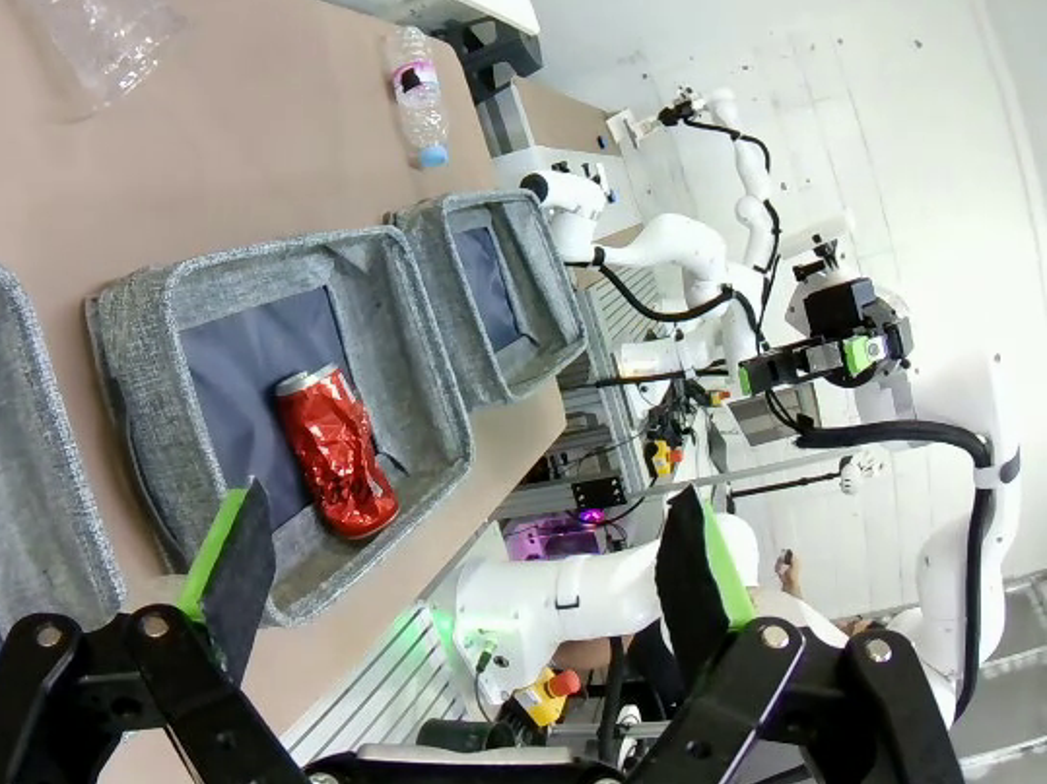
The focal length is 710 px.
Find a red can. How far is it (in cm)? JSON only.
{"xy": [329, 427], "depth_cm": 50.4}
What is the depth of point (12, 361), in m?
0.281
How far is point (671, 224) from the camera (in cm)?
154.9
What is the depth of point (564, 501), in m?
2.072
